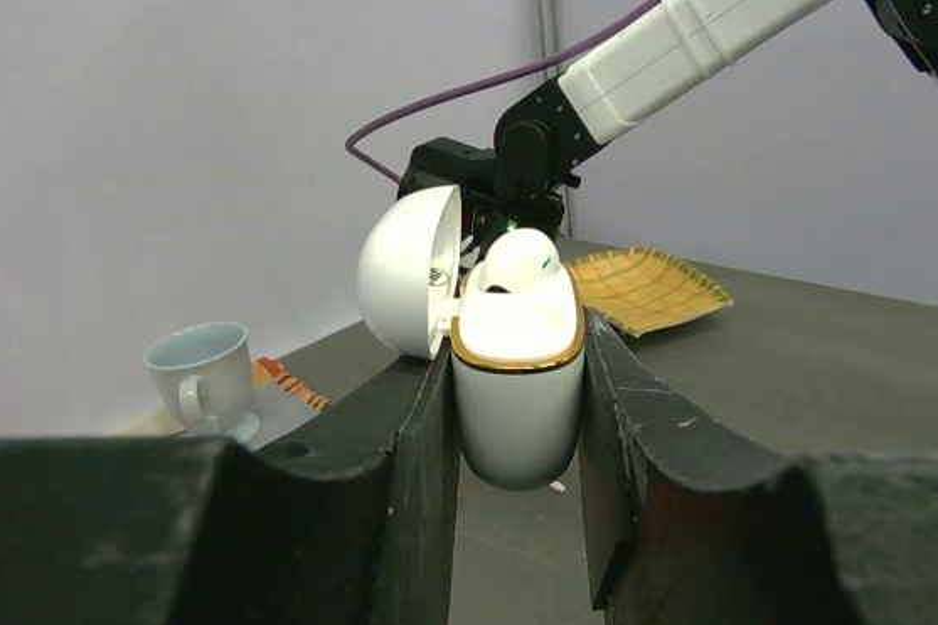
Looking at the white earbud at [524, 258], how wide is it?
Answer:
1.6 centimetres
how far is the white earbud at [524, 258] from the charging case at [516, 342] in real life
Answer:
2.3 centimetres
